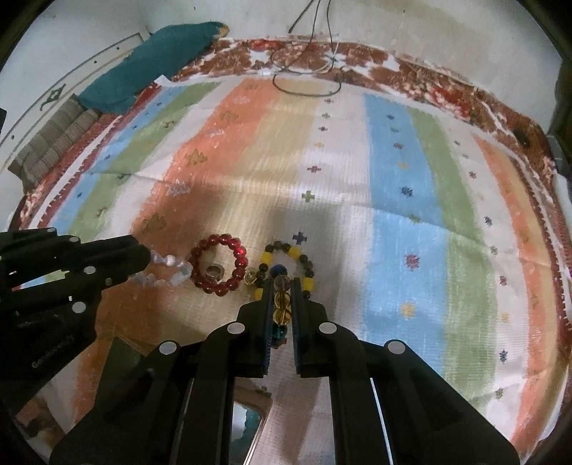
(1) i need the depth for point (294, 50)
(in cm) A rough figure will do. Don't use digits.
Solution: fifty-seven centimetres
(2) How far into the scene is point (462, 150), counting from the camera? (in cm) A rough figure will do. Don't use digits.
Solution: thirty-six centimetres
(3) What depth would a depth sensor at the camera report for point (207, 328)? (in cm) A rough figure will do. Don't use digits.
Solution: twenty centimetres
